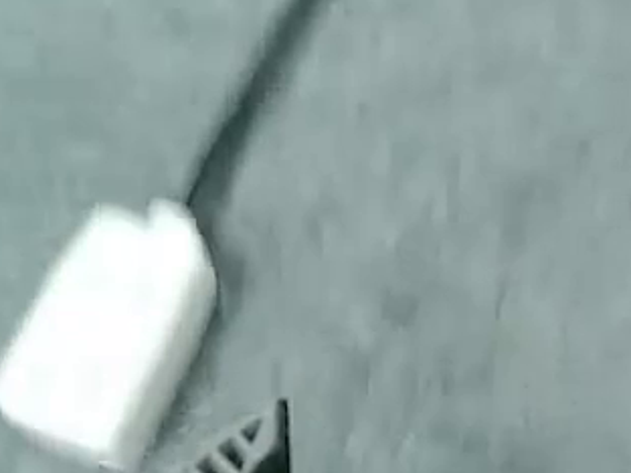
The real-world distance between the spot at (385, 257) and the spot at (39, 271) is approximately 7.2 cm.
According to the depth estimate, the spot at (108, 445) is 16.6 cm from the camera.
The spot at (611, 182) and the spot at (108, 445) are 11.1 cm apart.
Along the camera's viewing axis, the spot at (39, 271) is 19.3 cm out.
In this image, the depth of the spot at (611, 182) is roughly 18.5 cm.
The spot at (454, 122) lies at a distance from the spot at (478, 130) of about 0.6 cm.
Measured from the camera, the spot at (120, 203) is 19.8 cm away.
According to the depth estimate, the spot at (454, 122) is 19.7 cm from the camera.
